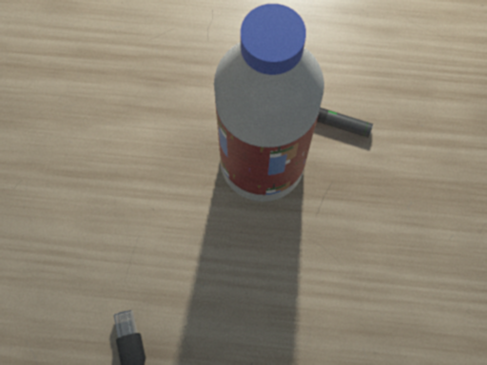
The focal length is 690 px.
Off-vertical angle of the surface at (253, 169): 0°
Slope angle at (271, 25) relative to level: 0°
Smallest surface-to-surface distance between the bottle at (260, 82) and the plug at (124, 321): 10.4 centimeters
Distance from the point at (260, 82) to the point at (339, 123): 15.7 centimeters
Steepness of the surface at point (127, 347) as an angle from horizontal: 2°
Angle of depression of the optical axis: 72°
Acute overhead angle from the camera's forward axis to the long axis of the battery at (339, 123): 71°
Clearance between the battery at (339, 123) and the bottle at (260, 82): 1.5 centimeters
